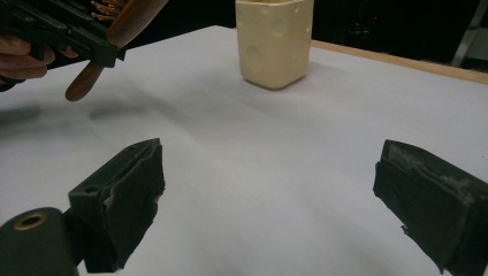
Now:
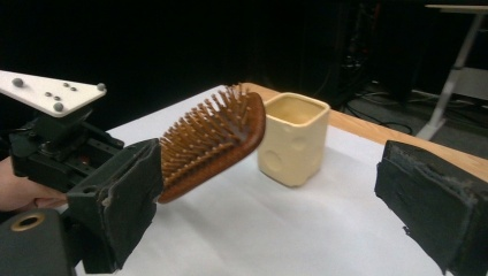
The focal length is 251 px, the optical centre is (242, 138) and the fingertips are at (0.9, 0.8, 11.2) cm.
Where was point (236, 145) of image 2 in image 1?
out of view
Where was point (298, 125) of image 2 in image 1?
[277, 4]
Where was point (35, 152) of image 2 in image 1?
out of view
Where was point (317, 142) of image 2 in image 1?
[300, 31]
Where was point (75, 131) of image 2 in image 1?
out of view
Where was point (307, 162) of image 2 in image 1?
[290, 57]
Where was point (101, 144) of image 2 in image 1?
[58, 1]
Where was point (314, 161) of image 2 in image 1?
[299, 61]
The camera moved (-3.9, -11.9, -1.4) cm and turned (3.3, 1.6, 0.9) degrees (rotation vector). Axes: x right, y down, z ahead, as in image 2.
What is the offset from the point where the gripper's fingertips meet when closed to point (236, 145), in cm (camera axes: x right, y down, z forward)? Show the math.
Match in image 1: out of view, so can't triangulate
Depth ~ 18.8 cm
Right of the camera = (x - centre x) * depth / focal length = (236 - 242) * 18.8 / 251 = -0.4 cm
Down from the camera = (y - centre y) * depth / focal length = (145 - 138) * 18.8 / 251 = 0.5 cm
From the fingertips = (right, down, depth) - fingertips = (-0.4, 0.5, 18.8) - (0.9, 0.8, 11.2) = (-1.3, -0.3, 7.6) cm
Between the fingers? no
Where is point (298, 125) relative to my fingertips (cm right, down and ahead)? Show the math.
Match in image 1: (277, 4)
Lens distortion: small
With the camera's turn undone = (277, 4) rotated by (-3.3, -1.6, -0.9) degrees = (267, 22)
Disparity in y = 22 - 125 = -103 px
Pixels from centre = 22 - 138 = -116 px
Depth = (focal length * move down - pixels from centre * move ahead) / disparity = (251 * (-11.9) - (-116) * (-1.4)) / (-103) = (-2986.9 - 162.4) / (-103) = -3149.3 / (-103) = 30.6 cm
Right of the camera = (x - centre x) * depth / focal length = (298 - 242) * 30.6 / 251 = 6.8 cm
Down from the camera = (y - centre y) * depth / focal length = (125 - 138) * 30.6 / 251 = -1.6 cm
From the fingertips = (right, down, depth) - fingertips = (6.8, -1.6, 30.6) - (0.9, 0.8, 11.2) = (5.9, -2.4, 19.4) cm
Between the fingers? no
